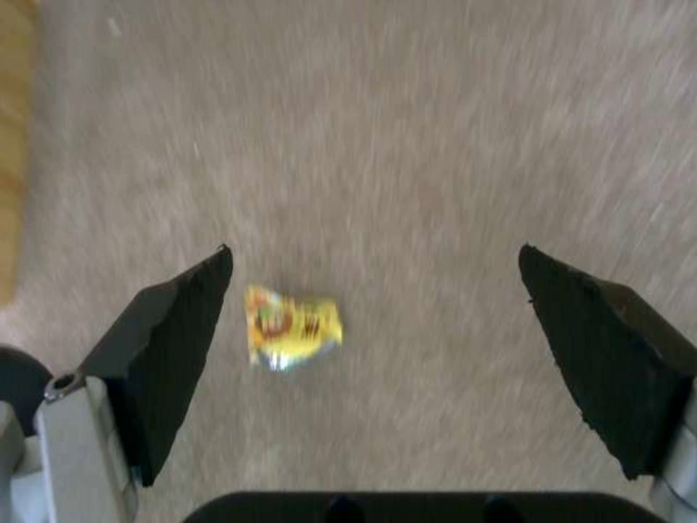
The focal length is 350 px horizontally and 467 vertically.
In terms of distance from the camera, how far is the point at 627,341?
0.078 metres

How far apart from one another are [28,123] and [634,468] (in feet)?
2.391

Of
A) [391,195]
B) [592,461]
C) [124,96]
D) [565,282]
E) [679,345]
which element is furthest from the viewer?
[124,96]

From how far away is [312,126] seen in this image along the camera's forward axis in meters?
0.398

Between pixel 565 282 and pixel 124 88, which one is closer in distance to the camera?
pixel 565 282

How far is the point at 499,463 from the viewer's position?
29.7 centimetres

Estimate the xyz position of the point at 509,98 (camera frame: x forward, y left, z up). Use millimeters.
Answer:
(345, -158, 119)

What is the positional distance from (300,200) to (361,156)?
0.249 ft

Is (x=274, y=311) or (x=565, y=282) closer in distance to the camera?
(x=565, y=282)

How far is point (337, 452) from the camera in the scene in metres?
0.335

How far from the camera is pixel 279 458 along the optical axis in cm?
34.8

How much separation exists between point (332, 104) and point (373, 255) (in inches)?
5.57

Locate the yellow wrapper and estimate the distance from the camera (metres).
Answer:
(292,326), 0.331 metres

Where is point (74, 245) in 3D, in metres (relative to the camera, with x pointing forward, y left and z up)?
(0.460, 0.364, 0.013)

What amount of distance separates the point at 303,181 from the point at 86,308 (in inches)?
11.97

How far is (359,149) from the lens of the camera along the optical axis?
0.378 meters

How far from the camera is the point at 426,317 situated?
33.2 cm

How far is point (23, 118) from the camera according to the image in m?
0.523
